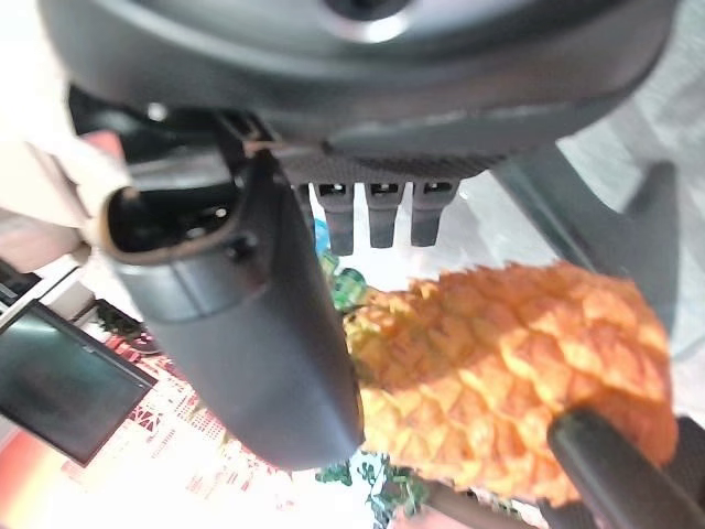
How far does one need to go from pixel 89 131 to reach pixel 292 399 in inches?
2.35

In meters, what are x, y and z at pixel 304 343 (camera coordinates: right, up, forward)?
(-0.009, -0.014, 0.067)

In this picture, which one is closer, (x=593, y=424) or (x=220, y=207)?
(x=220, y=207)

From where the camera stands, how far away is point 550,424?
110 millimetres

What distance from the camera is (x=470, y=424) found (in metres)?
0.12

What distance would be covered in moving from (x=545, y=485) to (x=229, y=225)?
0.458ft

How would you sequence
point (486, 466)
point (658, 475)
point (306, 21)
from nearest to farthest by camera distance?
point (306, 21) → point (658, 475) → point (486, 466)

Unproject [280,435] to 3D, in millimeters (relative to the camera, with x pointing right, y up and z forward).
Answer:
(-16, -39, 79)

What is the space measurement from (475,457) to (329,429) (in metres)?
0.07

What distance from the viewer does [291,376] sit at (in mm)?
69

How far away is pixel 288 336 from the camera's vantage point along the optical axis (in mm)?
63

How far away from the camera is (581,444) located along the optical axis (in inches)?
3.96

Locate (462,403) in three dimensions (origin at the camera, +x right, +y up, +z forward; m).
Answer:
(0.041, -0.048, 0.121)

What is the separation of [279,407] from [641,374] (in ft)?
0.40

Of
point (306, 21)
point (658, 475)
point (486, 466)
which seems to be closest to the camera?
point (306, 21)

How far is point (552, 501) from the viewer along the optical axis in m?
0.12

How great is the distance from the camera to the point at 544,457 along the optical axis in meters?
0.11

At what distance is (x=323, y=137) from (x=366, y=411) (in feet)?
0.38

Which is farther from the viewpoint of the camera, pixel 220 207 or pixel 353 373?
pixel 353 373

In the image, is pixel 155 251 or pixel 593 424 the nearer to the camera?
pixel 155 251

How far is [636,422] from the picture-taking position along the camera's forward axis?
0.11 m

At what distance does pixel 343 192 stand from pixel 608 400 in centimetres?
11.8

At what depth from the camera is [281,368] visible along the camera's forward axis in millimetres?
66
